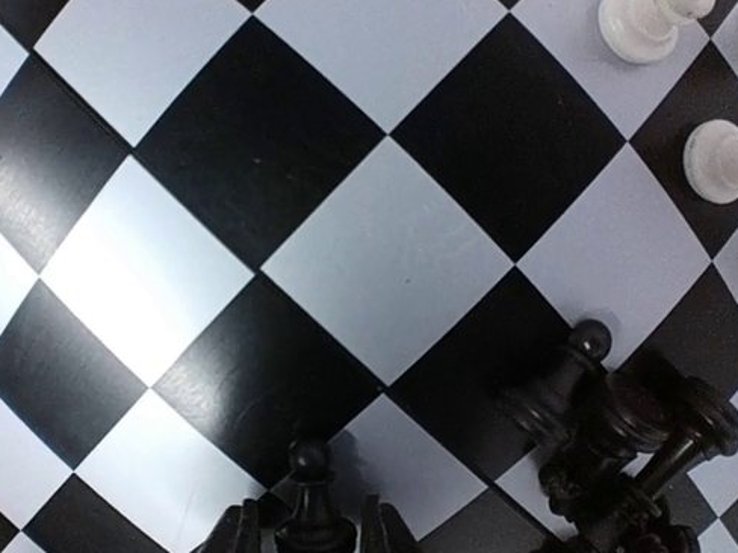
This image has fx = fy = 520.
How should I move, left or right, to get my gripper in line with the white chessmen at (643, 14)? Tell me briefly.
Looks like right.
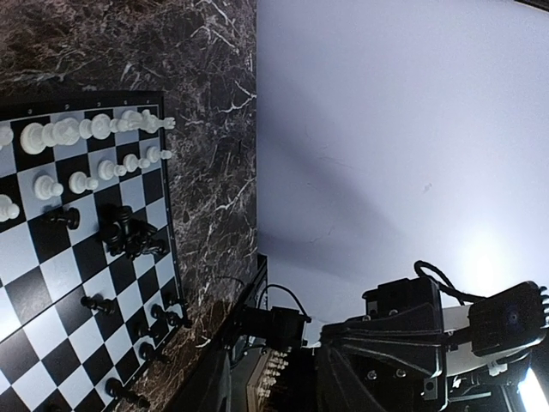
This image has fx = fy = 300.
How should I move, left or right, to get my gripper in line with the white chessmen at (46, 188)? Tell me briefly.
Looks like left.
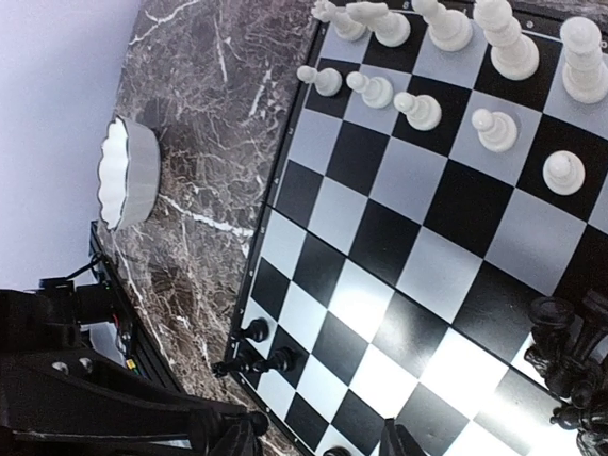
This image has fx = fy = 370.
How should I move, left or right, to get my gripper in line with the board at (407, 247)? Tell me briefly.
Looks like right.
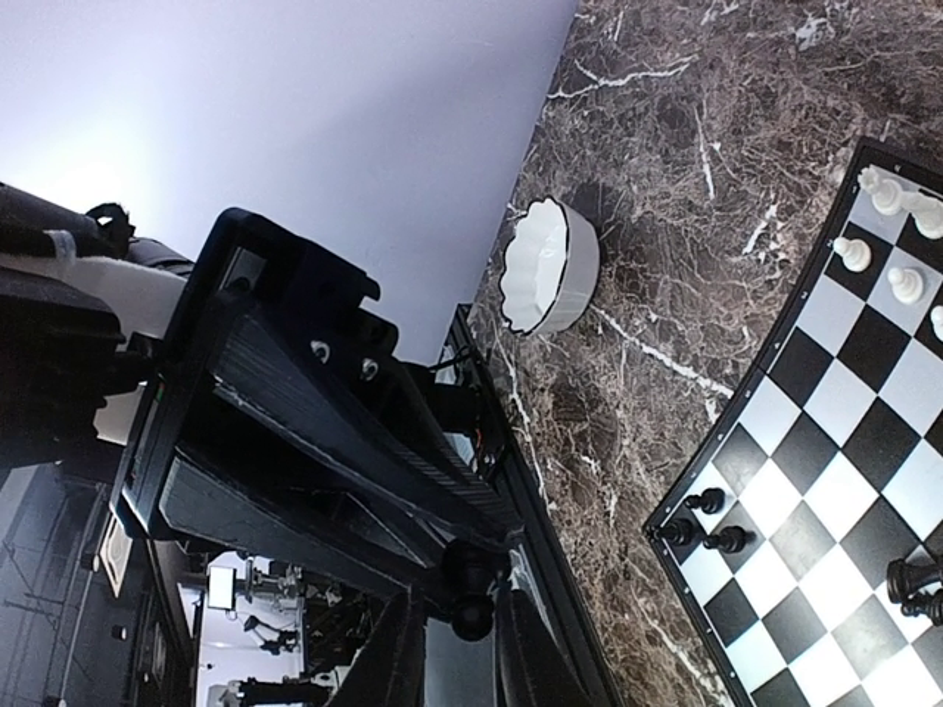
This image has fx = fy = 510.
How should I move, left or right, to get my gripper in line with the small black pawn at (709, 501)? Tell me briefly.
Looks like right.
